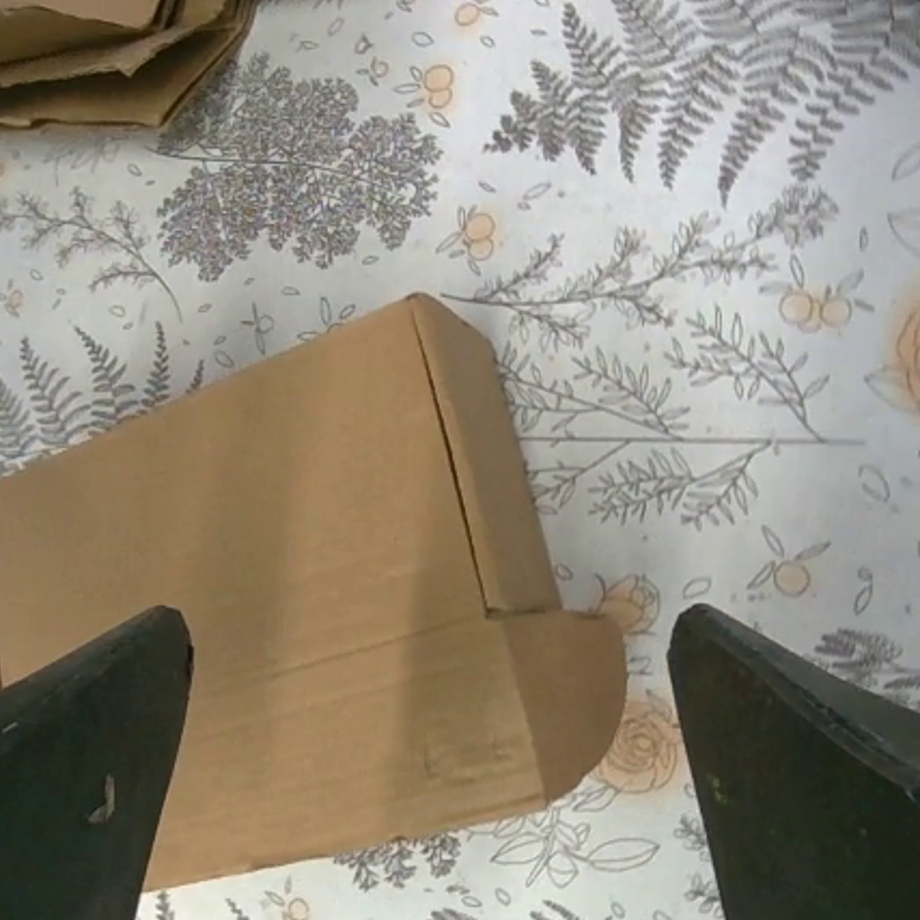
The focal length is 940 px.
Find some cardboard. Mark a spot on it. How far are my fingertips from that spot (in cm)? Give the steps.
Where the fingertips would meet: at (428, 627), depth ≈ 14.9 cm
Cardboard: at (300, 507), depth ≈ 26.3 cm
Forward = object depth − fingertip depth = 26.3 − 14.9 = 11.4 cm
Right of the fingertips ≈ -3.7 cm
Down from the fingertips ≈ -2.0 cm
Total distance = √(forward² + right² + down²) = √(11.4² + (-3.7)² + (-2.0)²) = 12.2 cm
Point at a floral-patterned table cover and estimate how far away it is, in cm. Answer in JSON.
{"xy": [903, 307], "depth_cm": 25.3}
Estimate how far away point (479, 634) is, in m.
0.237
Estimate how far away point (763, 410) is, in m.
0.265
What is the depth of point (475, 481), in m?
0.244
